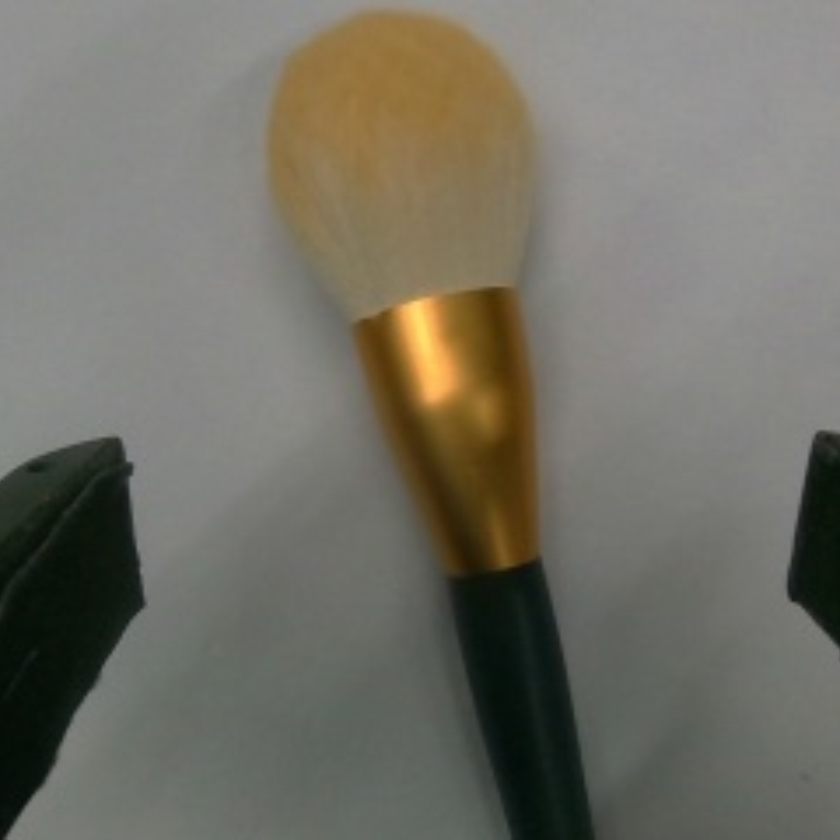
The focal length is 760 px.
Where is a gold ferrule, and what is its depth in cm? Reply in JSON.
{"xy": [442, 348], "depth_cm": 12.3}
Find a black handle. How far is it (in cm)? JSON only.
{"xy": [505, 607], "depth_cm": 12.5}
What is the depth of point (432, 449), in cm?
12.4
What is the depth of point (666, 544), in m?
0.144
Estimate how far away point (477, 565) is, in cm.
12.5
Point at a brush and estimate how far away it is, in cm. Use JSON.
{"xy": [400, 124], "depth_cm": 11.8}
